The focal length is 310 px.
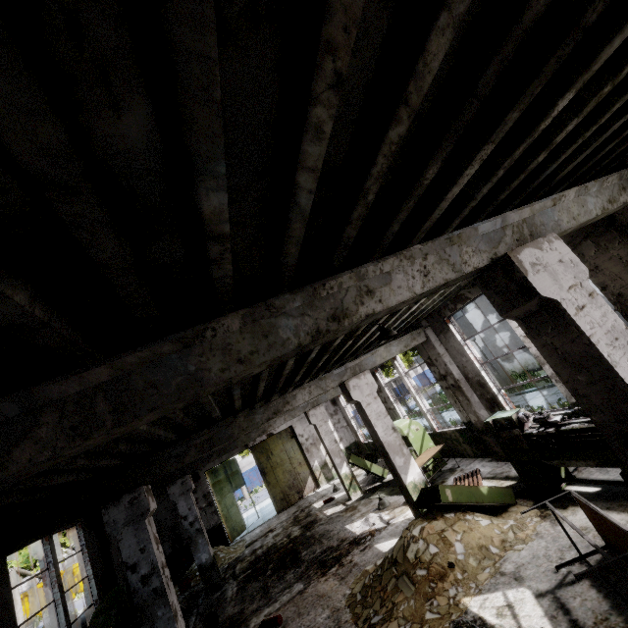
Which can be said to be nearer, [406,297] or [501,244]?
[406,297]

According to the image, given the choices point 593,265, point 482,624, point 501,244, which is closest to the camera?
point 501,244

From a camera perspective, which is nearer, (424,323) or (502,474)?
(502,474)

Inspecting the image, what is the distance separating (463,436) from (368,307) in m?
9.67

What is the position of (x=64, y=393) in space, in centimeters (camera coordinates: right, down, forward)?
(-155, 50, 195)

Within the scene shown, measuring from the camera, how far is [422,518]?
6.54m

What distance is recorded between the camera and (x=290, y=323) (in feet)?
8.21

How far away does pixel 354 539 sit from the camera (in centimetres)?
911

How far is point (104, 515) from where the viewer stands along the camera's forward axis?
6406 millimetres

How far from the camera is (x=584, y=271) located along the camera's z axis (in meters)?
3.35

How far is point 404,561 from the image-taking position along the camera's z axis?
19.7ft

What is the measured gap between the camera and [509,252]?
325cm

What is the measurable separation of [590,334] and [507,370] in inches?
782

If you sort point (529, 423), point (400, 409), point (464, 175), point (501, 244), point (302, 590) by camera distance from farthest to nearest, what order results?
point (400, 409) → point (302, 590) → point (529, 423) → point (501, 244) → point (464, 175)

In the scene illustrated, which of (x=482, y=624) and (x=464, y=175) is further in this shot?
(x=482, y=624)

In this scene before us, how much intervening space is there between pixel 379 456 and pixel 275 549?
7483mm

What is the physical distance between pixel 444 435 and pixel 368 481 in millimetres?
4904

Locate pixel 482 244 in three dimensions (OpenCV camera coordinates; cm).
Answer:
(177, -73, 330)

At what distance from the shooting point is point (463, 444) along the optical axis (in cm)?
1048

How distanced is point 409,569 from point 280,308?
611cm

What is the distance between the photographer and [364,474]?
15906mm

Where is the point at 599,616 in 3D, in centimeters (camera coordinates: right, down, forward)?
(328, 348, 361)

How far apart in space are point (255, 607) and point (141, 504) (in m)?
4.57
